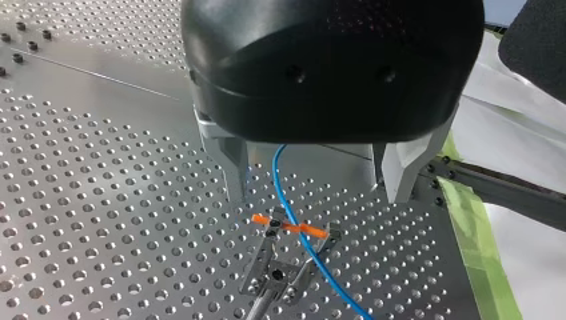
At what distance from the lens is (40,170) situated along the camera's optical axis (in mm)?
350

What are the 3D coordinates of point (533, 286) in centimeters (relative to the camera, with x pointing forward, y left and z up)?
(43.4, -26.2, -12.1)

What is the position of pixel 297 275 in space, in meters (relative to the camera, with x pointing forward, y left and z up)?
(0.202, -0.005, -0.051)

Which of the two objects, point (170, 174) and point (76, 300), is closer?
point (76, 300)

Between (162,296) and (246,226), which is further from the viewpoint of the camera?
(246,226)

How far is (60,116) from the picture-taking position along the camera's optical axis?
40.0 centimetres

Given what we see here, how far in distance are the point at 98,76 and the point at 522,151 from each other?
62.1cm

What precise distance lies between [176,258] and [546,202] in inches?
20.40

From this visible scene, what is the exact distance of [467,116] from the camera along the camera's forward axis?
673 mm

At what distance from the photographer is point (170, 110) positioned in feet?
1.50

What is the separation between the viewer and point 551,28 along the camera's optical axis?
907mm

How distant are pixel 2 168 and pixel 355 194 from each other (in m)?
0.34

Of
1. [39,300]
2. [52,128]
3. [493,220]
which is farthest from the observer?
[493,220]

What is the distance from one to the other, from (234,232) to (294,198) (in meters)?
0.08

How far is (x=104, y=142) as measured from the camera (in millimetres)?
398

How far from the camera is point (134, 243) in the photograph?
329 mm

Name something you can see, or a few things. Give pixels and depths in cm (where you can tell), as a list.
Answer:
- blue cable (276, 174)
- metal fork clip (278, 271): 20.5 cm

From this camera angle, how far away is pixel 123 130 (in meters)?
0.41
